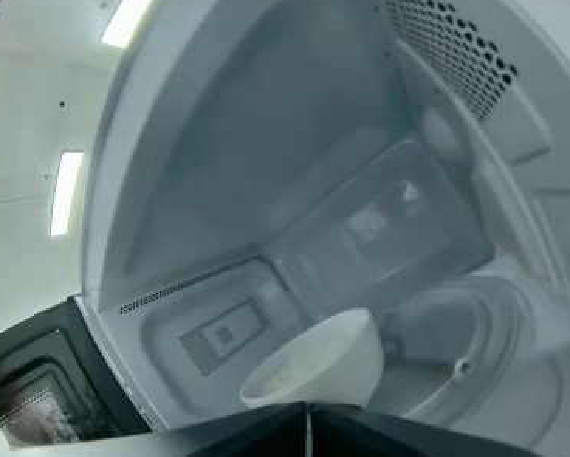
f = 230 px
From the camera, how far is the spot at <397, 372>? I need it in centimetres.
around 12.6 cm
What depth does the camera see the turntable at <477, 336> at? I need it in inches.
around 4.2 in
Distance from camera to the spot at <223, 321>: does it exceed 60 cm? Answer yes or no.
no
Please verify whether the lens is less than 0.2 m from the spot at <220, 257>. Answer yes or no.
no
